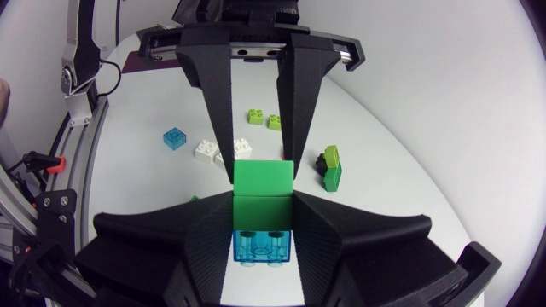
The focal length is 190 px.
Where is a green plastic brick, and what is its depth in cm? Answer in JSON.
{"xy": [262, 177], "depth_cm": 9.9}
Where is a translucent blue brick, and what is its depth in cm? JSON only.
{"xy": [260, 246], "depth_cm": 9.2}
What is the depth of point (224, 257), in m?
0.07
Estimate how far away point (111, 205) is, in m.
0.21
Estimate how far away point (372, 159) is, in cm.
46.0
